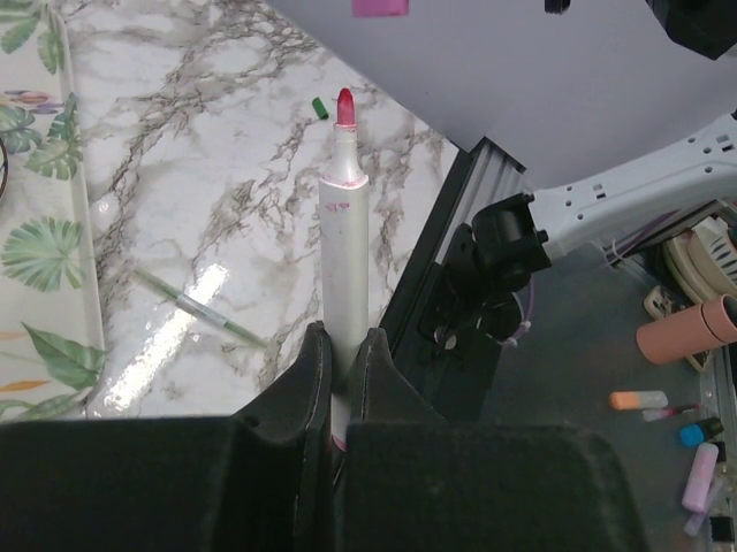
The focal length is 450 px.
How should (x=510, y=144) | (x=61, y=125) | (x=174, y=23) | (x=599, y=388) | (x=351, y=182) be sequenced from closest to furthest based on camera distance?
(x=351, y=182) → (x=61, y=125) → (x=174, y=23) → (x=599, y=388) → (x=510, y=144)

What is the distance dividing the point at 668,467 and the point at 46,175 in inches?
32.11

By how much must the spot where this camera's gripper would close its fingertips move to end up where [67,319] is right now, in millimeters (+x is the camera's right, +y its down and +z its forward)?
(-242, 12, 214)

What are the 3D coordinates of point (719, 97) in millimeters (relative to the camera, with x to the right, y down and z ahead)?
(462, -245, 593)

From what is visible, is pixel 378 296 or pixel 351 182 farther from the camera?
pixel 378 296

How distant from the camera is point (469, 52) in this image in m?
0.664

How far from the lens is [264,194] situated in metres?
0.513

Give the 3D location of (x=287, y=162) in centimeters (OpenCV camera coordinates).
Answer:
(-10.3, -14.5, 55.0)

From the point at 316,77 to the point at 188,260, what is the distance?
35.7 centimetres

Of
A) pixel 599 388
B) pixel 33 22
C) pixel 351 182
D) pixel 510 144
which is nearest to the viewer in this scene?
pixel 351 182

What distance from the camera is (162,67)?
1.732 ft

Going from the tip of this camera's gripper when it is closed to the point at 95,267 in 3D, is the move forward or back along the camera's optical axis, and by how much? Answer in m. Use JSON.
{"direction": "forward", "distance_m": 0.230}

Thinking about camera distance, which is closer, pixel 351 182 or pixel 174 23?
pixel 351 182

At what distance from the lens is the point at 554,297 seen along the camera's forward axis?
0.664 m

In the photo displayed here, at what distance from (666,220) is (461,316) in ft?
1.327

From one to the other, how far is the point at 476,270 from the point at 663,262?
0.503 metres

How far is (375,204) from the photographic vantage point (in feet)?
1.926

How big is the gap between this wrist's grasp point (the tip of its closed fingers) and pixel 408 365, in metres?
0.361

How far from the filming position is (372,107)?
67.3cm

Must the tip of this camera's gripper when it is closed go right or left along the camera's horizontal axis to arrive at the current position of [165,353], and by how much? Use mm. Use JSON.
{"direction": "left", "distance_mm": 173}

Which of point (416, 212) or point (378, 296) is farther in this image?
point (416, 212)

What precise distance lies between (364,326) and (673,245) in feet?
2.820

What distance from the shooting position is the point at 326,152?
23.15 inches

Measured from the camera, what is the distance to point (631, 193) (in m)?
0.412

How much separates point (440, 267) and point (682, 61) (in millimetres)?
412

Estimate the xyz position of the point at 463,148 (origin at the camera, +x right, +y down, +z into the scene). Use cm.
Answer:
(15.9, -23.0, 78.0)

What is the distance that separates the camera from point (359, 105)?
2.175ft
